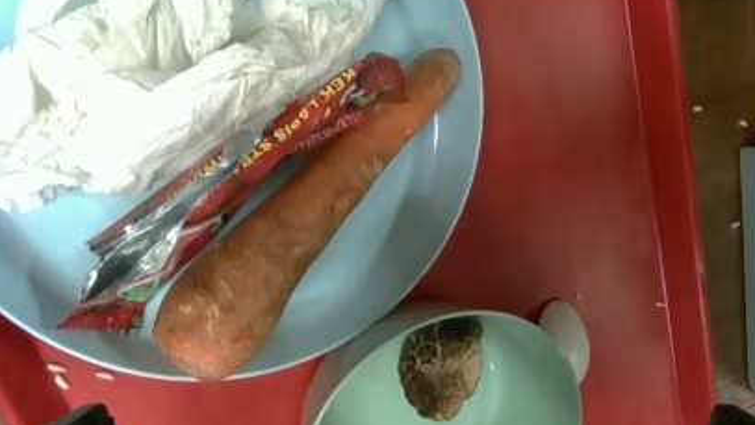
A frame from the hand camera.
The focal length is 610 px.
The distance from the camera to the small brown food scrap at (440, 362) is 237 mm.
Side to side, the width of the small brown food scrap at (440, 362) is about 32 mm.
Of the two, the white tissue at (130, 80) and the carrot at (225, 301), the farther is the carrot.
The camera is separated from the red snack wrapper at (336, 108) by 173 mm.
